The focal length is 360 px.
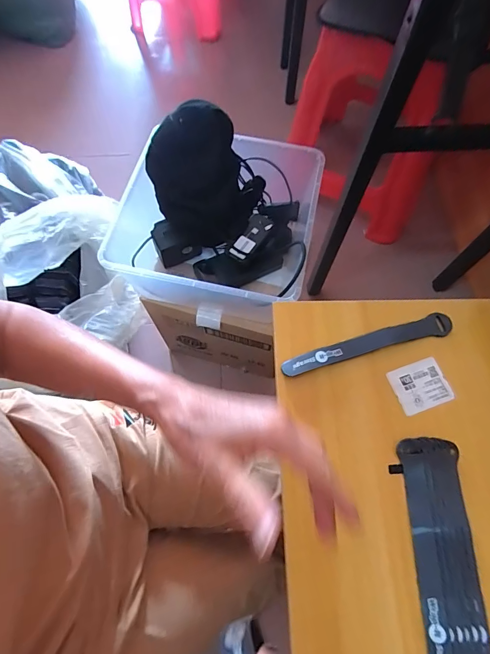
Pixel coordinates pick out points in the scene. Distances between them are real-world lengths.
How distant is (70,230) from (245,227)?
339mm

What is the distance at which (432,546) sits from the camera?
0.333 m

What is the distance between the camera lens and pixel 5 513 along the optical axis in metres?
0.240

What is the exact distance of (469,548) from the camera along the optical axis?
331 millimetres

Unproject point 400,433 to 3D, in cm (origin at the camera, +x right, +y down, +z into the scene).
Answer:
(15.9, 10.9, 36.8)

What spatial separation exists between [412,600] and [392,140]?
1.828 feet

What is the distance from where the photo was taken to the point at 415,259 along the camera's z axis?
1.075 metres

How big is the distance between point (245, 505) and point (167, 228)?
1.680ft

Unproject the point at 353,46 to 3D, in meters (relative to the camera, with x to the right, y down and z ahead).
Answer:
(0.217, -0.560, 0.720)

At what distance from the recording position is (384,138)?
519 mm

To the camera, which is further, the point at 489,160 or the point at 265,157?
the point at 489,160

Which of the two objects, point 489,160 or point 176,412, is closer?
point 176,412

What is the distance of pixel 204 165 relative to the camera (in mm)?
612

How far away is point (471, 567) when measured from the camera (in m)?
0.325

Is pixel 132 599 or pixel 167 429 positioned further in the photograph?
pixel 132 599

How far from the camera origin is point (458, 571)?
324 millimetres

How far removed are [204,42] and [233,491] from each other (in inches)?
68.32

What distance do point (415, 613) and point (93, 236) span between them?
777 millimetres

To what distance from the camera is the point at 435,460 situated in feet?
1.160

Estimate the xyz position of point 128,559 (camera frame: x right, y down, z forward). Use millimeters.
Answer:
(-126, 251, 390)

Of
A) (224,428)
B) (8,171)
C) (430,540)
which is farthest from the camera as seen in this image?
(8,171)

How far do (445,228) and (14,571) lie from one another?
1133mm

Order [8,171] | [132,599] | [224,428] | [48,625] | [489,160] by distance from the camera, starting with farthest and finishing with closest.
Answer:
[489,160] → [8,171] → [132,599] → [48,625] → [224,428]
